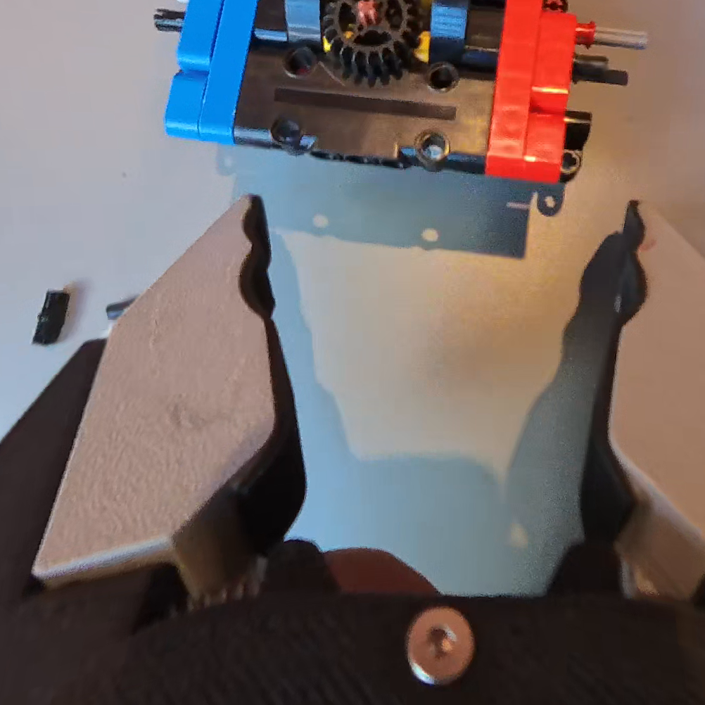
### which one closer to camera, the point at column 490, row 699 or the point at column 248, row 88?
point at column 490, row 699

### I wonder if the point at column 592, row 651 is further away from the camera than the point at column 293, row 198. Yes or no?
No

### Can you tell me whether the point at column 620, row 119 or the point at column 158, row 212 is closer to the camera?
point at column 620, row 119

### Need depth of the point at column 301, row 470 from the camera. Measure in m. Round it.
0.09

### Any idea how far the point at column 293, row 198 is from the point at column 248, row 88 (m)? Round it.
0.05

